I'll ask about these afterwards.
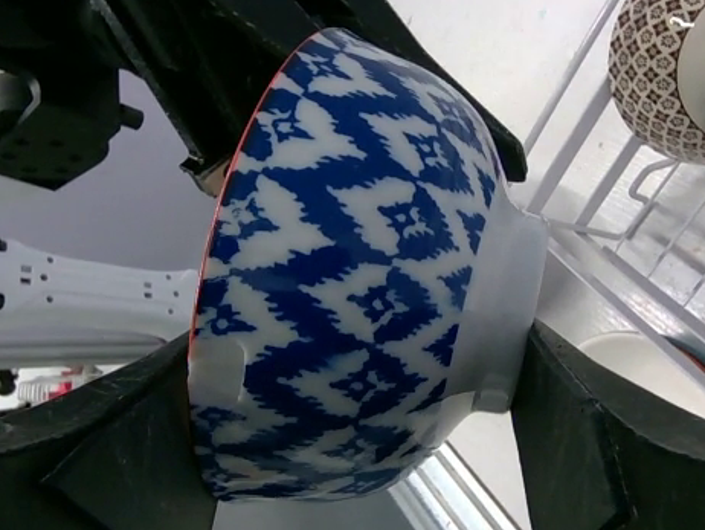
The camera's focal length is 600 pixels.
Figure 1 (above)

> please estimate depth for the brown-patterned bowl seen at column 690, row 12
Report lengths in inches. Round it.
I'd estimate 10 inches.
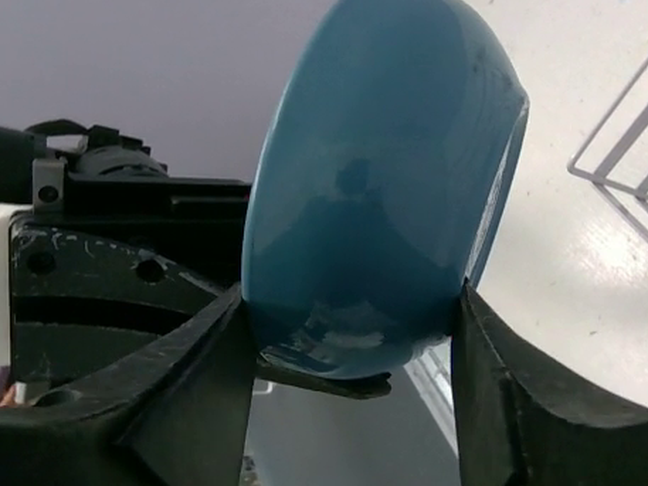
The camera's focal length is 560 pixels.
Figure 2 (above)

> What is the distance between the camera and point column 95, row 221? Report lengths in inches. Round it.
Point column 95, row 221 sits about 8 inches away.
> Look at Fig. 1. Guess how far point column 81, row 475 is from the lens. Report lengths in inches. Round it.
It's 3 inches away.
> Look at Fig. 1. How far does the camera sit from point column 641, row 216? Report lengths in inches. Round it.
15 inches or so.
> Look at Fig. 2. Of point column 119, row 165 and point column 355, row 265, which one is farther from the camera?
Probably point column 119, row 165.
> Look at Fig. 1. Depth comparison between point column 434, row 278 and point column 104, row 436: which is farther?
Point column 434, row 278 is more distant.
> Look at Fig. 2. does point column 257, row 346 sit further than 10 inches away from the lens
No
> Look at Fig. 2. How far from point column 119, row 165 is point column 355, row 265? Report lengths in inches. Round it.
7 inches
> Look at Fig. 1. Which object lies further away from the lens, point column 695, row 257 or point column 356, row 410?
Point column 695, row 257.
